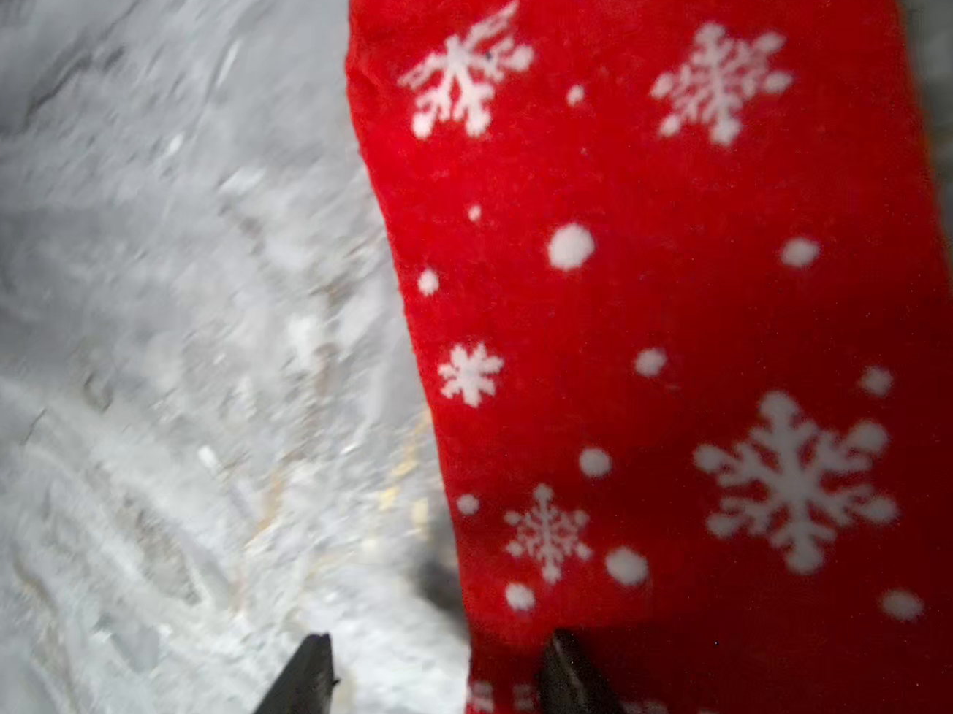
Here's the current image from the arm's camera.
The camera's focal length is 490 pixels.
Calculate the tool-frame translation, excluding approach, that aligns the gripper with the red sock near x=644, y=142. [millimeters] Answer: You'd move 31 millimeters to the right and 85 millimeters up.
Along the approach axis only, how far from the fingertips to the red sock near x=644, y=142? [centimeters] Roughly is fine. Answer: Approx. 2 centimeters.
